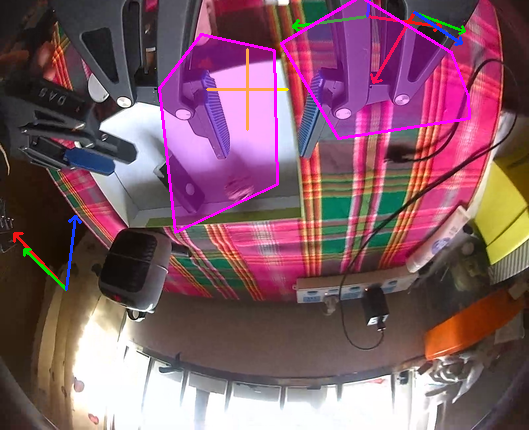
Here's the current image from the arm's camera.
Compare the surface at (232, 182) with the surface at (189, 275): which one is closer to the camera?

The surface at (232, 182).

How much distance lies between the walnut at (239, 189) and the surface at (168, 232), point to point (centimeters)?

17.5 centimetres.

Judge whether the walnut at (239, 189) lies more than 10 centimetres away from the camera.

Yes.

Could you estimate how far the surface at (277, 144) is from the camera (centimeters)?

18.5 centimetres.

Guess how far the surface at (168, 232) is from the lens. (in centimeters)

29.7 centimetres.

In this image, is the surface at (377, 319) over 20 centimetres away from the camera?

Yes.

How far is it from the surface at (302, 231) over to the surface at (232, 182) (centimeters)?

12.0 centimetres.

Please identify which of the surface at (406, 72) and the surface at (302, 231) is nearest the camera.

The surface at (406, 72).

